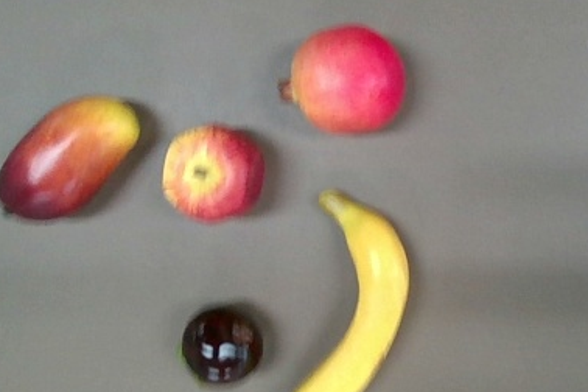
> Measure the width of the pinkish-red round fruit at column 347, row 77 from the image. [mm]
78
> How far is the apple at column 213, row 170 from me, looking through this camera? [mm]
410
> Let's figure out how wide the red-yellow mango at column 66, row 154 is. [mm]
62
> How far off is the yellow banana at column 357, row 321 from whoever took this picture? [mm]
440
